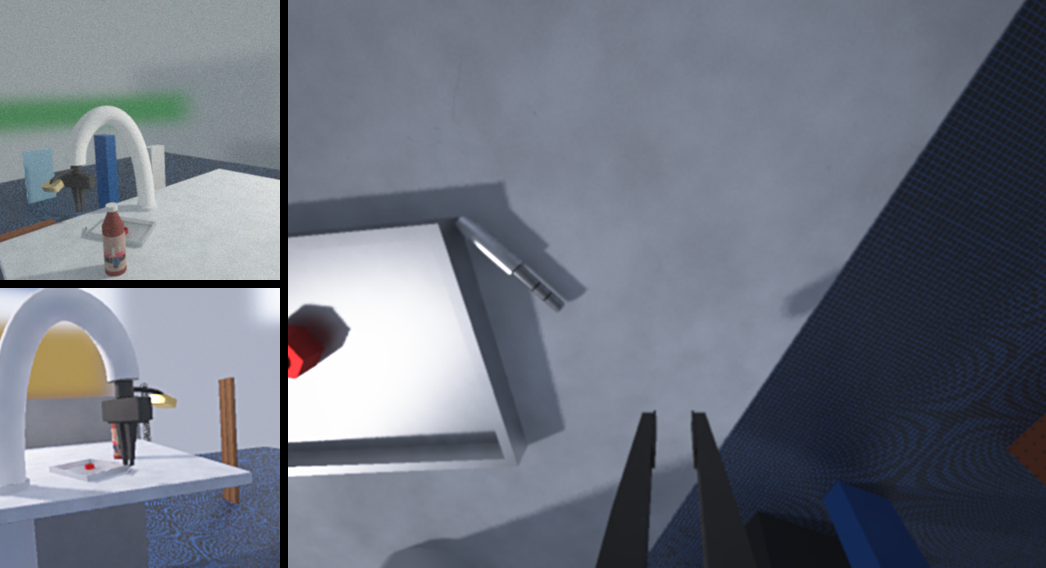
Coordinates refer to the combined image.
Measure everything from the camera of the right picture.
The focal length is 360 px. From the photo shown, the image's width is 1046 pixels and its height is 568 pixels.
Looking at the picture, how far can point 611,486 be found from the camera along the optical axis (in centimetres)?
23.9

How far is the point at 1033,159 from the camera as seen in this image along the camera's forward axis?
970mm

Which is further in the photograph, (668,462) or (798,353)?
(798,353)

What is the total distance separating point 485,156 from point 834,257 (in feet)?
0.560

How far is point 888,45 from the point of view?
5.82 inches

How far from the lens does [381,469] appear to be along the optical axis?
215 millimetres

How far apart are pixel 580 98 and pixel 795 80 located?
89 mm

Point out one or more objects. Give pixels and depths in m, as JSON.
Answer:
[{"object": "tray", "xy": [376, 354], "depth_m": 0.200}, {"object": "nut", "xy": [293, 344], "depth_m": 0.186}, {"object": "plug", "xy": [505, 259], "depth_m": 0.172}]

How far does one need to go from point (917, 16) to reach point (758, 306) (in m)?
0.131

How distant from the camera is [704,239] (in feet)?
0.580

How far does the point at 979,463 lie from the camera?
53.01 inches

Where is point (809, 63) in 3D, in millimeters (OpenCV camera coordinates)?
(57, -88, 150)

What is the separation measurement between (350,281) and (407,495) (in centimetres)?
16.3

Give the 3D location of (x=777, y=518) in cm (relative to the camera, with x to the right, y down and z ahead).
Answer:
(44.6, 95.2, 146.1)

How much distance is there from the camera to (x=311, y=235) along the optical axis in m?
0.163

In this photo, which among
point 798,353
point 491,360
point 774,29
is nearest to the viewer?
point 774,29

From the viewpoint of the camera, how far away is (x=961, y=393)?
1.235m

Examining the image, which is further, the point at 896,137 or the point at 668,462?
the point at 668,462
